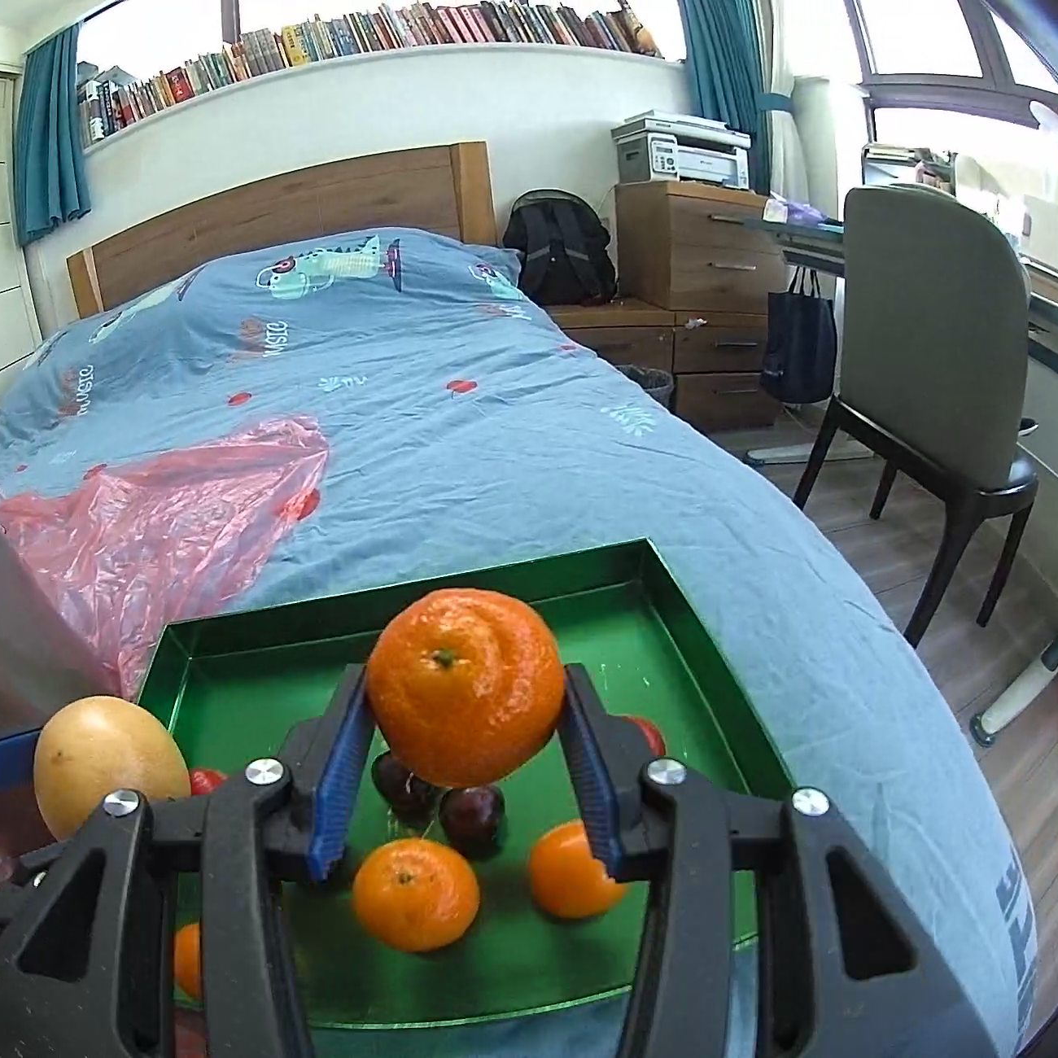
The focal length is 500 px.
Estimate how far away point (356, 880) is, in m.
0.150
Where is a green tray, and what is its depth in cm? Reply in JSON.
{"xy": [227, 684], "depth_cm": 26.9}
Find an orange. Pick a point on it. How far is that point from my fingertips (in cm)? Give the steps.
Where the fingertips would meet: at (467, 684), depth ≈ 12.9 cm
Orange: at (462, 674), depth ≈ 9.5 cm
Forward = object depth - fingertip depth = 9.5 - 12.9 = -3.4 cm
Right of the fingertips ≈ -0.1 cm
Down from the fingertips ≈ -1.2 cm
Distance = √(forward² + right² + down²) = √((-3.4)² + (-0.1)² + (-1.2)²) = 3.6 cm
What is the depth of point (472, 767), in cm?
9.5
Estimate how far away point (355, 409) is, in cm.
60.6
